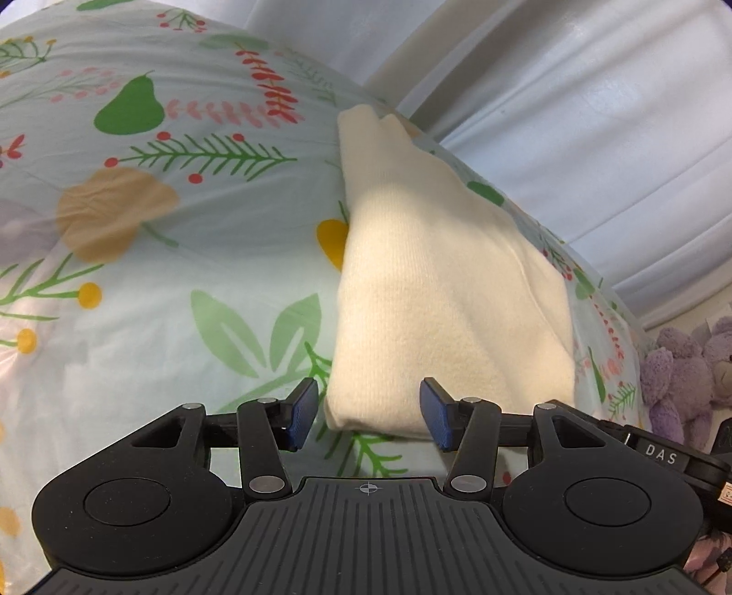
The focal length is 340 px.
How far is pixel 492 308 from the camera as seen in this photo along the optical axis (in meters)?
0.219

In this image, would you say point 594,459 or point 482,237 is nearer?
point 594,459

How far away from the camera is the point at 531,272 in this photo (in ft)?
0.909

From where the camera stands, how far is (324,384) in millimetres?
184

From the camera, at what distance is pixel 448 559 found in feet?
0.138

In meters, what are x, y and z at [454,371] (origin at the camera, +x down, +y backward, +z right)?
(0.036, -0.175, 0.046)

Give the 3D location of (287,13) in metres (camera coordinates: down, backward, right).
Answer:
(-0.358, -0.301, -0.098)

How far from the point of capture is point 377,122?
0.292m

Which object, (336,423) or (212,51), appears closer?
(336,423)

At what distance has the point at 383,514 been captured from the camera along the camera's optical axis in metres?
0.053

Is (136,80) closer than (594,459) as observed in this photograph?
No

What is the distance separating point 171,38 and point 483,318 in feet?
1.321

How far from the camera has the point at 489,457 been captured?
70 millimetres

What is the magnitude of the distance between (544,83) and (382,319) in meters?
0.424

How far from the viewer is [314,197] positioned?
24.7 cm

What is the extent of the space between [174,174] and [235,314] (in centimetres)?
10.7

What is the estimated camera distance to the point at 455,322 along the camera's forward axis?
0.188 metres

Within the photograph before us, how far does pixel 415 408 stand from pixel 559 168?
50.3 centimetres

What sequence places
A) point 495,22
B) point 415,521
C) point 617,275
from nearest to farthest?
point 415,521 < point 495,22 < point 617,275

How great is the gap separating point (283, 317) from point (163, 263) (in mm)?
75

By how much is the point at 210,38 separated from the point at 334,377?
0.374 m

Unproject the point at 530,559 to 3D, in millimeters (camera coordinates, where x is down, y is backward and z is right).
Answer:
(41, -39, 26)

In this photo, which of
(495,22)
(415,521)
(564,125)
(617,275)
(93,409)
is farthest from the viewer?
(617,275)
